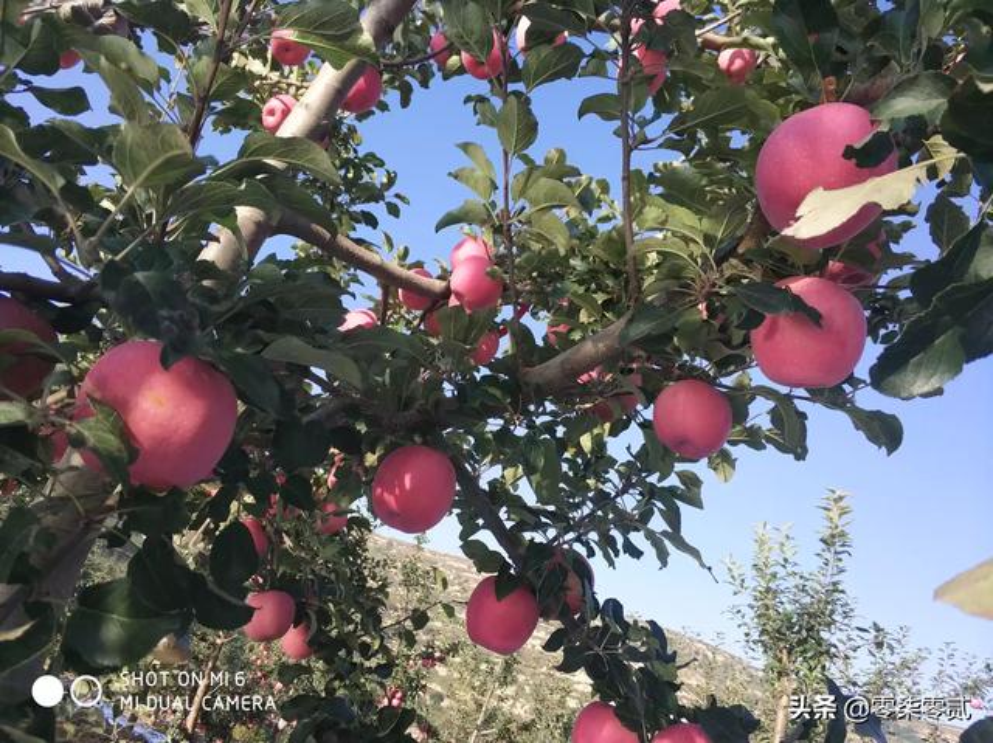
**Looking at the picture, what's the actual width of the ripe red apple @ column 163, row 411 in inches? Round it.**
3 in

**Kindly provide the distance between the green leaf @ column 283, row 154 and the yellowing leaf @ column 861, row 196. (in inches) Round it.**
13 in

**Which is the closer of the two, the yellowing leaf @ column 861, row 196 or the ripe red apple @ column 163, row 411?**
The yellowing leaf

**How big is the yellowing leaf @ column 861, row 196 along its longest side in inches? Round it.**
3 in

